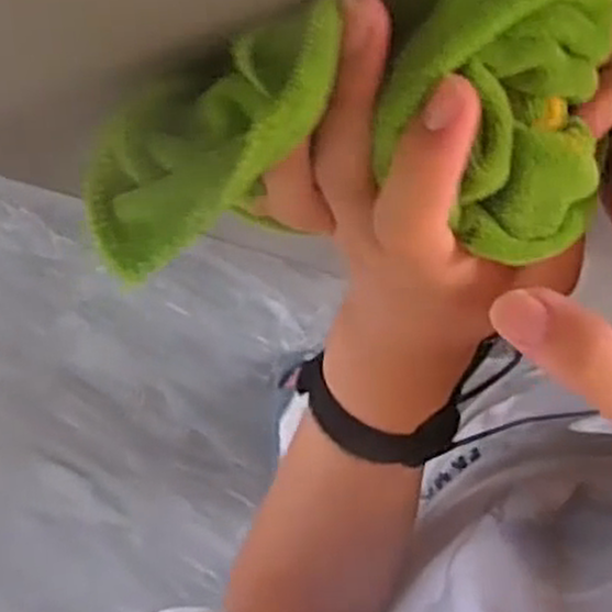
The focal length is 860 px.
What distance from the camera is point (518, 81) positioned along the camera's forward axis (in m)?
0.24

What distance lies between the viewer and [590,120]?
0.26 meters

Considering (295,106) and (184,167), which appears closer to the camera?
(295,106)

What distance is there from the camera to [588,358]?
257 mm

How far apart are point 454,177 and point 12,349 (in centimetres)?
131.6

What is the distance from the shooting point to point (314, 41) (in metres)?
0.22

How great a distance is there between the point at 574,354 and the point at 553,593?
12.4 centimetres

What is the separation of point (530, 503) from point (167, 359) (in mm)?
1030

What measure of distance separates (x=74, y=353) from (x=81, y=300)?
0.293 feet

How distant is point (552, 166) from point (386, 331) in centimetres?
13.9

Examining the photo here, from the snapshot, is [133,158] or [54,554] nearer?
[133,158]

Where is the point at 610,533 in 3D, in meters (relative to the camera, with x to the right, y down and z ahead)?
(0.128, 0.096, 0.367)

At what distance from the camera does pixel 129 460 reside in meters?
1.41

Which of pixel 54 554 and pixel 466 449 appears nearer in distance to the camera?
pixel 466 449

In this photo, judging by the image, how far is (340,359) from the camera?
0.38 meters

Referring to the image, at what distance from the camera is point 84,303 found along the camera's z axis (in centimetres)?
140.3

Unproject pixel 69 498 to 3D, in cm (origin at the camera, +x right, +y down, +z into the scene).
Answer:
(-39.4, 32.1, 143.2)

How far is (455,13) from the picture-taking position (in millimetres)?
215

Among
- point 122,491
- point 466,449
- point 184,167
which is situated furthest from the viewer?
point 122,491

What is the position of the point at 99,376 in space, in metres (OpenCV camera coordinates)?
(-0.339, 0.115, 1.409)

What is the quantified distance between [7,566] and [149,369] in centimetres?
43.2

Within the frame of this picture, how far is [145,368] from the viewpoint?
1.39 m

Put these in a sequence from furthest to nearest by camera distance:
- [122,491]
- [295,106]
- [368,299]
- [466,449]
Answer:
1. [122,491]
2. [466,449]
3. [368,299]
4. [295,106]
